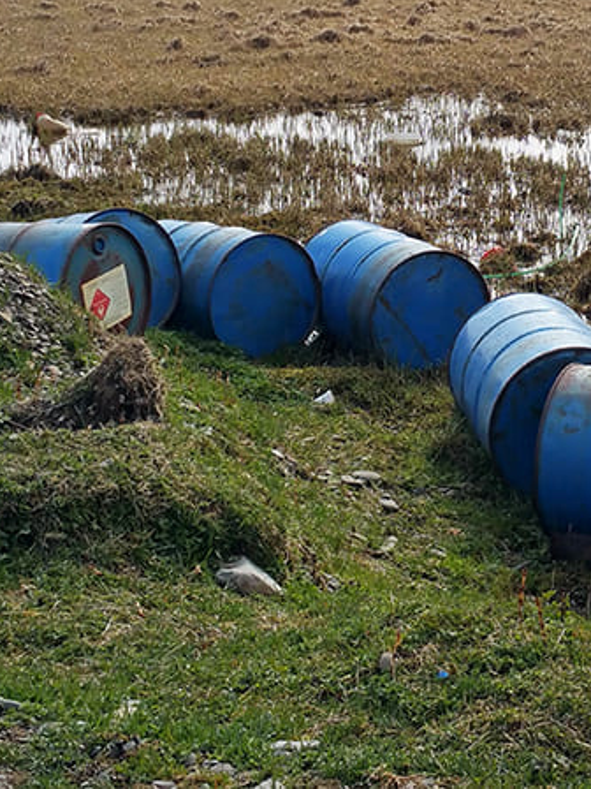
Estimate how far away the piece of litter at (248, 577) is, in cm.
653.9
